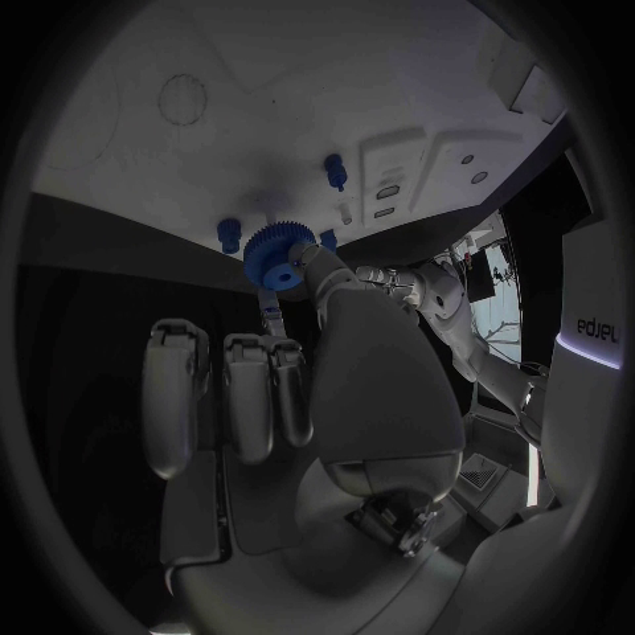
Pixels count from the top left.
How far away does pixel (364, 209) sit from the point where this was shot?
Pixel (364, 209) sits 17.5 centimetres from the camera.
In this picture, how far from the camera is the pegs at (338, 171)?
The image puts the pegs at (338, 171) at a depth of 11.0 centimetres.
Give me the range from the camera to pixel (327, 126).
Pixel (327, 126) appears at a camera distance of 8.5 centimetres.
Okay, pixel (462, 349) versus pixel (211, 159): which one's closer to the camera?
Between pixel (462, 349) and pixel (211, 159), the lens is nearest to pixel (211, 159).
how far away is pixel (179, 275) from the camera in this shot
Pixel (179, 275) sits 19.9 centimetres from the camera.
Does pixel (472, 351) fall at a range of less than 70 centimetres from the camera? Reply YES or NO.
YES
